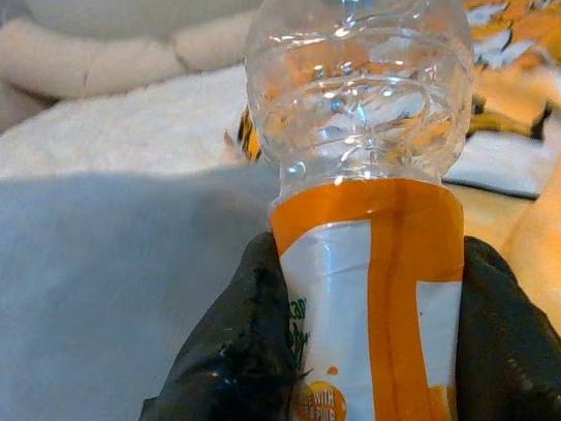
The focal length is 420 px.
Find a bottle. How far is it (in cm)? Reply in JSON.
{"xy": [359, 61], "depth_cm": 9.2}
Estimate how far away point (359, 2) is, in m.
0.094
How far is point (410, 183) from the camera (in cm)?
7.4
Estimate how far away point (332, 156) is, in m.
0.084
